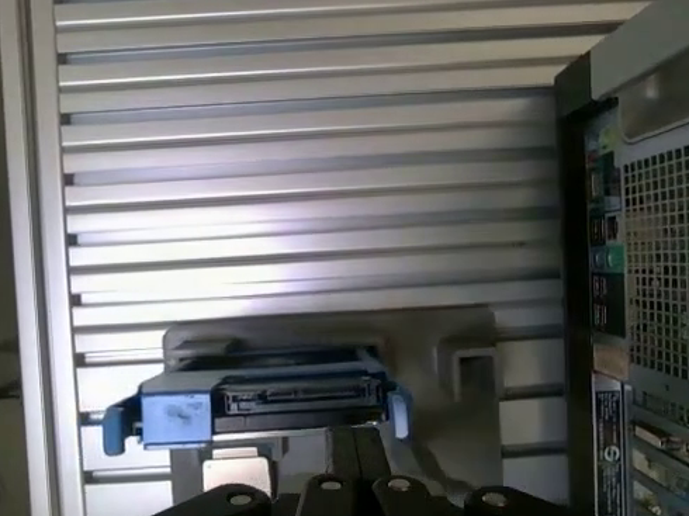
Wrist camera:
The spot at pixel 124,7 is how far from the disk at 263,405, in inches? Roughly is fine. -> 12 inches
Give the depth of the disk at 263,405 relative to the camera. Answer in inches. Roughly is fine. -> 8 inches
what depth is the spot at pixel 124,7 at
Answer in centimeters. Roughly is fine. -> 36 centimeters
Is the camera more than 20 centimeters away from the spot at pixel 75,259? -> Yes
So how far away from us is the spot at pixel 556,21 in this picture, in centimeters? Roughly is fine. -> 37 centimeters
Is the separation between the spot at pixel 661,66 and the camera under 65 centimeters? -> Yes
